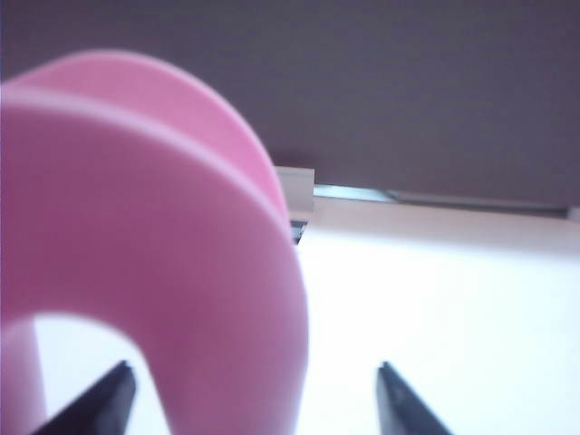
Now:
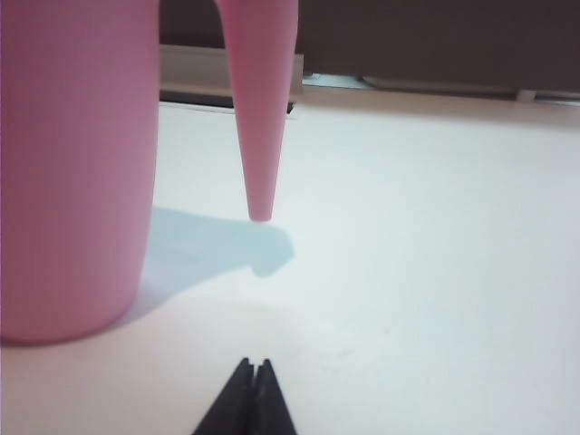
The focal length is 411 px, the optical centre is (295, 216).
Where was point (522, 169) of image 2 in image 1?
out of view
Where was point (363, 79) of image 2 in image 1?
[384, 190]
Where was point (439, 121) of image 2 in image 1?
[480, 255]
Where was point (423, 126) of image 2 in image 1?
[462, 263]
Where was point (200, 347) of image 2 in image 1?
out of view
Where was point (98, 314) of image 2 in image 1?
out of view
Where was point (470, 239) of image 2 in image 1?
out of view
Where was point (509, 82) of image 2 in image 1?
[557, 199]
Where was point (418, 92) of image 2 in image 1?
[447, 207]
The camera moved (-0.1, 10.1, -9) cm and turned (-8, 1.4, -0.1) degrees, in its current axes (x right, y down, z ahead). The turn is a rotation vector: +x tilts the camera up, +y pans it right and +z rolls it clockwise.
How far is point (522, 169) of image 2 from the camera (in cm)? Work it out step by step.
In image 1: out of view, so can't triangulate
Estimated depth: about 41.6 cm
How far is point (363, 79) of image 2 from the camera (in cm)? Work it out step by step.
In image 1: (384, 190)
Lens distortion: small
With the camera's turn undone = (384, 190) rotated by (8, -1.4, 0.1) degrees = (375, 132)
Disparity in y = 132 - 79 = 53 px
Pixels from centre = 132 - 216 = -84 px
Depth = (focal length * move down - pixels from centre * move ahead) / disparity = (411 * 10.1 - (-84) * (-9)) / 53 = (4151.1 - 756) / 53 = 3395.1 / 53 = 64.1 cm
